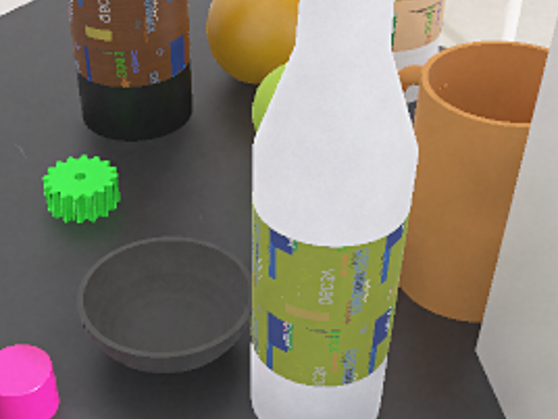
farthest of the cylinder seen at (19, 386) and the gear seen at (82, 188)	the gear
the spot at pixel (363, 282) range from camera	344 millimeters
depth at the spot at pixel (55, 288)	478 millimeters
